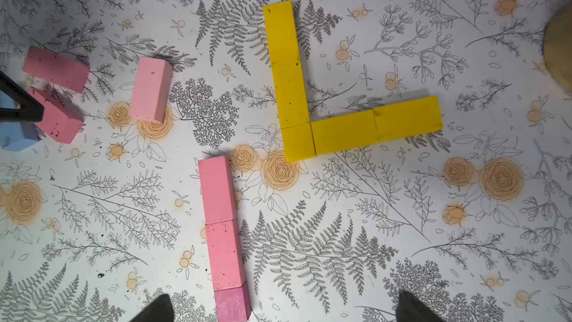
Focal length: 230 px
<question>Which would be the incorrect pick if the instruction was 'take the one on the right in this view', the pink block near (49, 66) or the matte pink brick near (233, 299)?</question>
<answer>The pink block.</answer>
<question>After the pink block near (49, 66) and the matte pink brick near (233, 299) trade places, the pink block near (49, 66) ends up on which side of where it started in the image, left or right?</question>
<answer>Right.</answer>
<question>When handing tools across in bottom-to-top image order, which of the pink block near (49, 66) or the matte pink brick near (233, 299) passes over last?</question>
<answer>The pink block.</answer>
